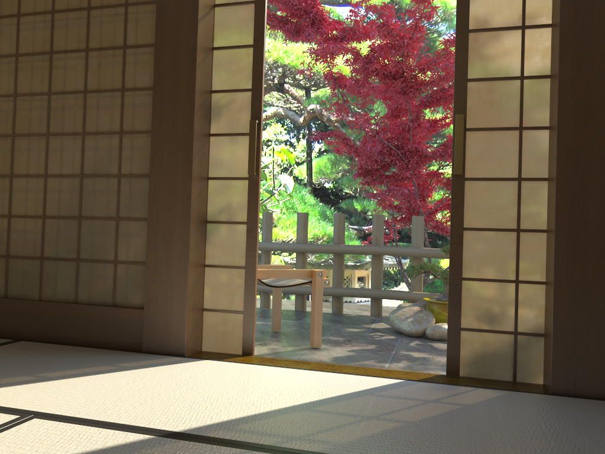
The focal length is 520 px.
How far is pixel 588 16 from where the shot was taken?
2.32 metres

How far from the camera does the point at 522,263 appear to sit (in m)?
2.55

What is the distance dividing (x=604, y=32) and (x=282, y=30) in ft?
15.0

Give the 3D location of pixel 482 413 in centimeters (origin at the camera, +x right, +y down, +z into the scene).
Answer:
(69, 71, 200)

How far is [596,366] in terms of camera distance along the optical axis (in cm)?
227

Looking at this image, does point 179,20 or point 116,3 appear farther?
point 116,3

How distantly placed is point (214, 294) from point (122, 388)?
89 centimetres

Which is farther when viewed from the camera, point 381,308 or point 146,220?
point 381,308

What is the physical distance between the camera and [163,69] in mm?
2875

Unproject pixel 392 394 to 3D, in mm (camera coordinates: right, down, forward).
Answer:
(380, 707, 2211)

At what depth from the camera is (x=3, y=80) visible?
10.7ft

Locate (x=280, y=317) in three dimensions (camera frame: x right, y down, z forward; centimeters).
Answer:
(-18, 72, 418)

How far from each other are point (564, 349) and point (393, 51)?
3321mm

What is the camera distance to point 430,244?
28.5 ft

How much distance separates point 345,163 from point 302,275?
18.2 feet

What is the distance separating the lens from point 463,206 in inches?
103

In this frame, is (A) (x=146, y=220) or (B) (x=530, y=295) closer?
(B) (x=530, y=295)

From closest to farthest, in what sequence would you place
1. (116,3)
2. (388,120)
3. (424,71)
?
(116,3) < (424,71) < (388,120)

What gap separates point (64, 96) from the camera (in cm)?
315

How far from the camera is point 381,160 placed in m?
5.72

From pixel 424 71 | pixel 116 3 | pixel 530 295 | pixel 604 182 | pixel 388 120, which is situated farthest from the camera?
pixel 388 120

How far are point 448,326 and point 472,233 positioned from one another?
48 centimetres

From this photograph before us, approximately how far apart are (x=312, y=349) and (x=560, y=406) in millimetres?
1767
